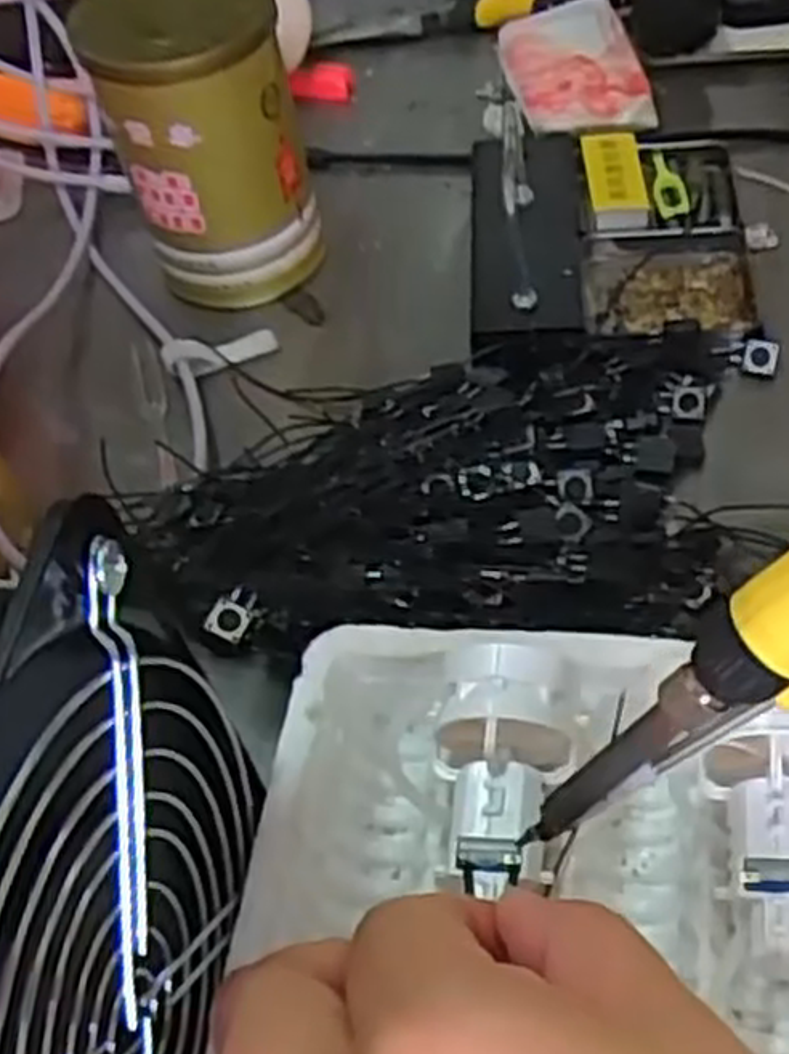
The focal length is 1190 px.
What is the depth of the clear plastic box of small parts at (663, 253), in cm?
44.3
